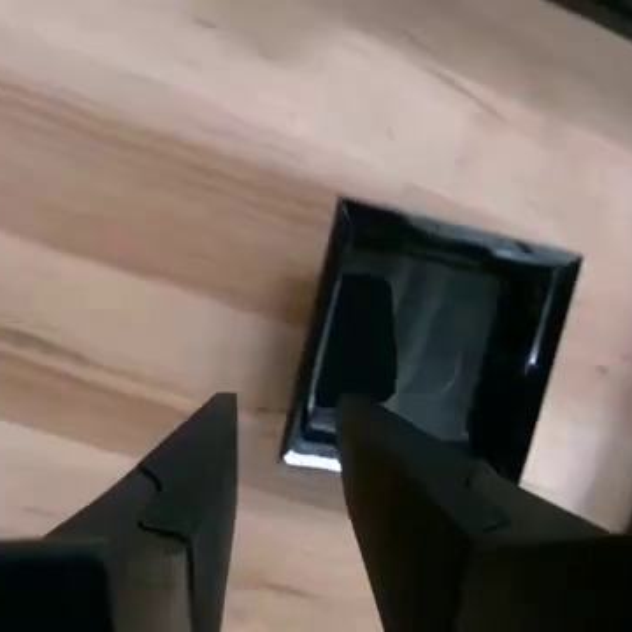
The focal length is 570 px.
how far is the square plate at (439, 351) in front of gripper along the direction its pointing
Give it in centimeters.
Roughly 3.5 cm ahead of the tips.
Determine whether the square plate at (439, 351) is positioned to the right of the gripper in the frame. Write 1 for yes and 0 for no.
1
